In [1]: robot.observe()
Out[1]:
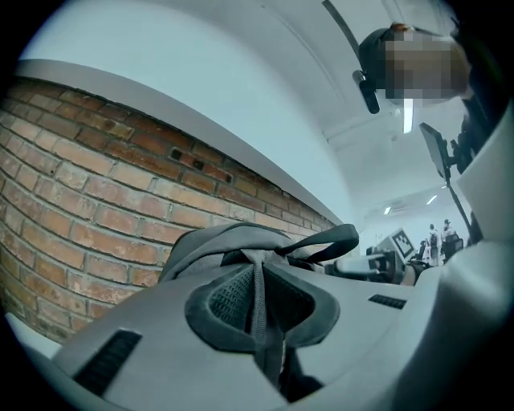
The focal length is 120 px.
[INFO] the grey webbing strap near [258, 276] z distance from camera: 10 cm
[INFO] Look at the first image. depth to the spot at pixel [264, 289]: 10 cm
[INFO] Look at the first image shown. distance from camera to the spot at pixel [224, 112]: 31 cm
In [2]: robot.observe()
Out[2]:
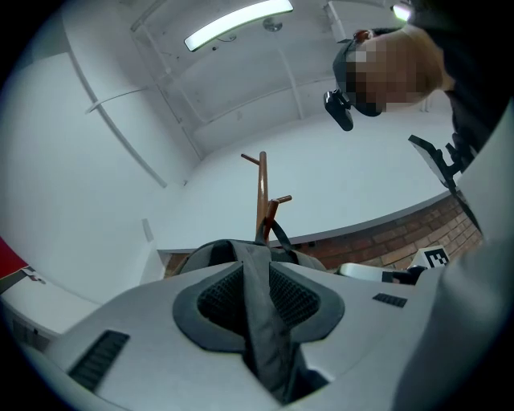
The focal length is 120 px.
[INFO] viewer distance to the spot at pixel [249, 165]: 112 cm
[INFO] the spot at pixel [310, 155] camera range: 86 cm
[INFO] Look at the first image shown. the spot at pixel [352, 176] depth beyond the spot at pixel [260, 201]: 215 cm
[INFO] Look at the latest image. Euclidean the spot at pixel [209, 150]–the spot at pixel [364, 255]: 232 cm
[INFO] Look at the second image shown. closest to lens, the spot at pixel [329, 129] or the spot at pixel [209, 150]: The spot at pixel [329, 129]
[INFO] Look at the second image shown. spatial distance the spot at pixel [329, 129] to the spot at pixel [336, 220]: 105 cm
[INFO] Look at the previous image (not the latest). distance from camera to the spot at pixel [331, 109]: 148 cm
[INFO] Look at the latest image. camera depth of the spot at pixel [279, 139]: 124 cm
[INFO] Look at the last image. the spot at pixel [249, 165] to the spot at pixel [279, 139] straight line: 49 cm
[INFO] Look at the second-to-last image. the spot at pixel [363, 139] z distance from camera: 176 cm
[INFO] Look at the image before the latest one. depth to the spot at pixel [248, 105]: 41 cm
